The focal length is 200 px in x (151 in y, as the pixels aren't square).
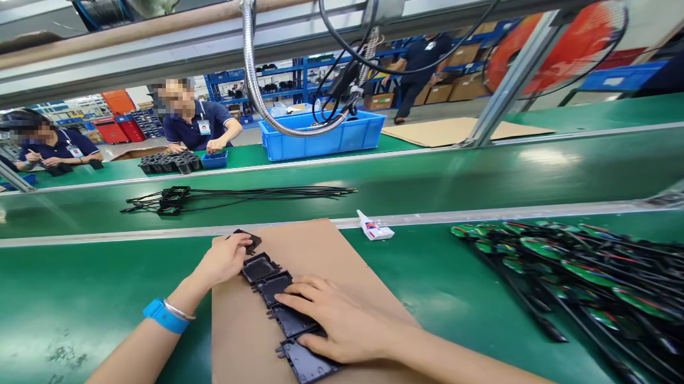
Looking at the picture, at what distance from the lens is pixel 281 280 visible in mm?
364

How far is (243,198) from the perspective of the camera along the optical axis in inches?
23.45

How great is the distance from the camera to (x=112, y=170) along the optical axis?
2.993 ft

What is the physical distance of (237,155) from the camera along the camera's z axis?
1005 millimetres

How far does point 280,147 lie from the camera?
33.03 inches

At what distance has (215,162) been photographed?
0.782 metres

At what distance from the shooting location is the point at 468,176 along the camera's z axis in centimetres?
121.3

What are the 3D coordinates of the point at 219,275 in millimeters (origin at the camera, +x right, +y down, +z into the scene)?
(-171, 175, 268)

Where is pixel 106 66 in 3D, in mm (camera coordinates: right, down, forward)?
(-307, -244, 170)

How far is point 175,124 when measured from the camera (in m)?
0.967

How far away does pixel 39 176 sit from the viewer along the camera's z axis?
553mm

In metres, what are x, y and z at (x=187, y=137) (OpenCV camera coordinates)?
(-0.923, -0.480, 1.035)

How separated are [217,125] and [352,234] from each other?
3.596 feet

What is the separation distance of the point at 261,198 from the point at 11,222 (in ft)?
5.986

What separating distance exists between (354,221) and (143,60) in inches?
22.42

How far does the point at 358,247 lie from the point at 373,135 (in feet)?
2.279
